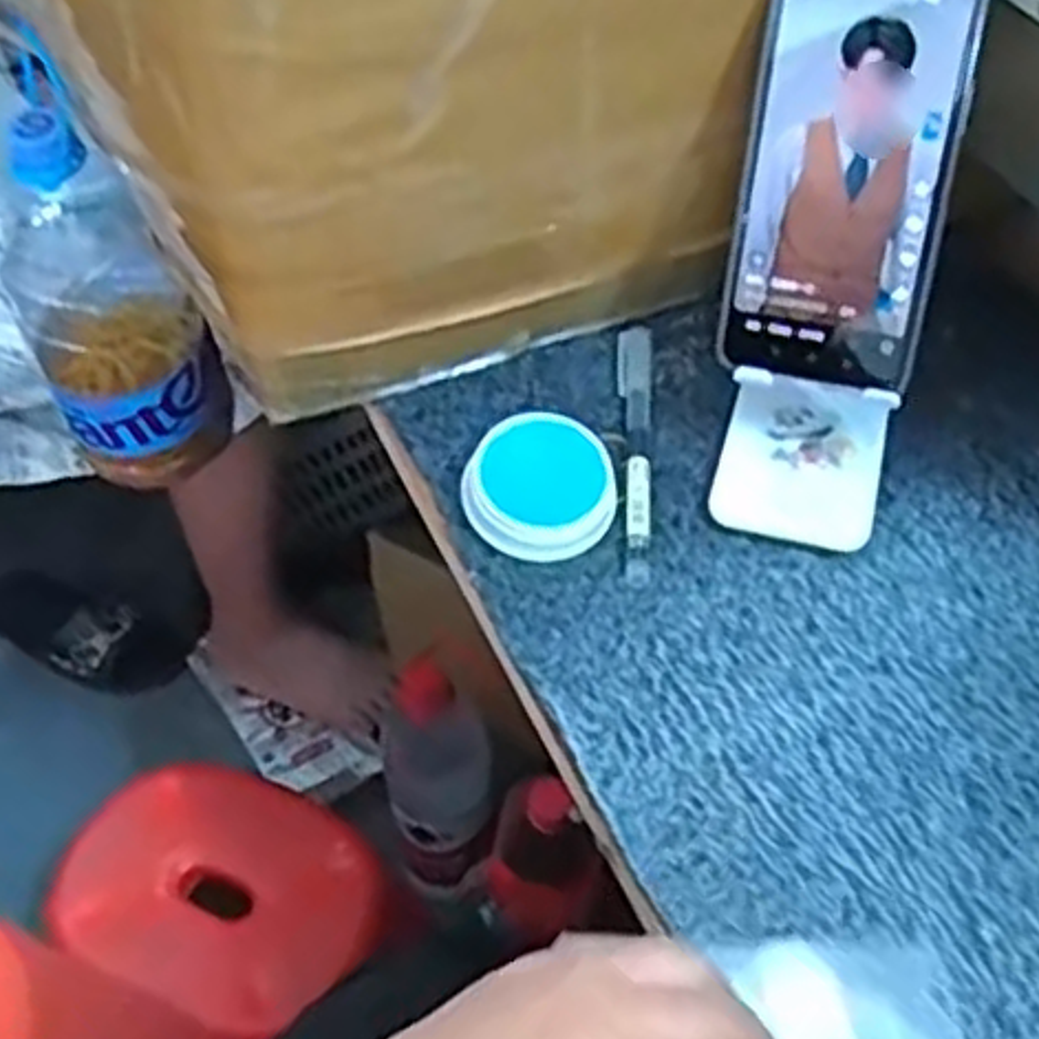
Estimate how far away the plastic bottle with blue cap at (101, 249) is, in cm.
70.9
